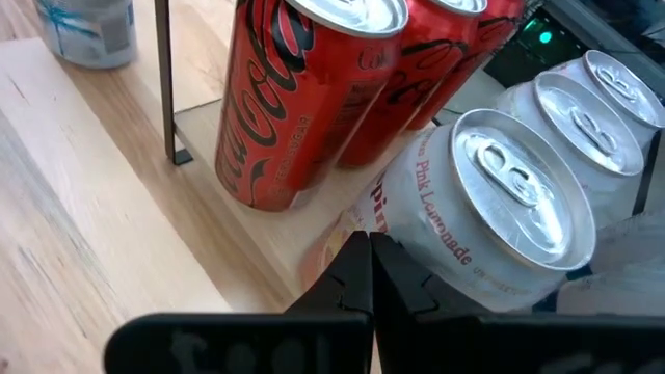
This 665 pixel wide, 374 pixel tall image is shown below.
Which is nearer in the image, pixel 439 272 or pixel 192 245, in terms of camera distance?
pixel 439 272

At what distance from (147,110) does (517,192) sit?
0.257 meters

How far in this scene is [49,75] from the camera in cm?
23.8

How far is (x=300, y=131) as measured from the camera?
13.2 cm

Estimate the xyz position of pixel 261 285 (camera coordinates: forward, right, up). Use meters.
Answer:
(0.220, -0.049, -0.063)

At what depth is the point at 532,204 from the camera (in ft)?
0.330

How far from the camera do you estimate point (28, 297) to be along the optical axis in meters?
0.173

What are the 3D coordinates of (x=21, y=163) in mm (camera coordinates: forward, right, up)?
(203, -191, 15)

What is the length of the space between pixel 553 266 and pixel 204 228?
0.199 meters

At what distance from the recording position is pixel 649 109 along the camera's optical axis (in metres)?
0.161

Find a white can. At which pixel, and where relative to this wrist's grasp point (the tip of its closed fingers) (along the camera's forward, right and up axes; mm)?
(488, 217), offset (-18, 31, 11)

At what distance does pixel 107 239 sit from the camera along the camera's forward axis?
0.200 meters

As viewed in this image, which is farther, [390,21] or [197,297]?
[197,297]

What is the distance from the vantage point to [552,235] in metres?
0.099

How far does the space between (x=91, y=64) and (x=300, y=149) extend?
0.208m

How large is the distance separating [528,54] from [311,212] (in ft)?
7.837

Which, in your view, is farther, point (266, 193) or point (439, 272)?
point (266, 193)

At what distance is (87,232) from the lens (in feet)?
0.648
